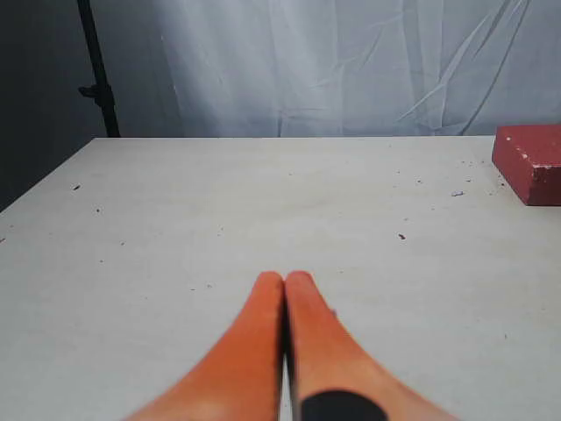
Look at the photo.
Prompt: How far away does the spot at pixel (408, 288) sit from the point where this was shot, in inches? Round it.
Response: Close to 15 inches.

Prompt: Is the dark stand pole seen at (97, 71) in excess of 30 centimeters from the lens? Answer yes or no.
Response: yes

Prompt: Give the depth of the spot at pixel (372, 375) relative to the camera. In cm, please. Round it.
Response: About 7 centimeters from the camera.

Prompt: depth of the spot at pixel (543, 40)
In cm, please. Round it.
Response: I'd say 61 centimeters.

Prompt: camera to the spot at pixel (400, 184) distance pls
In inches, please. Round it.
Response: 21 inches or so.

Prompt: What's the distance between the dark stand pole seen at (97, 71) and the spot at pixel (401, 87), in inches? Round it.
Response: Roughly 20 inches in a straight line.

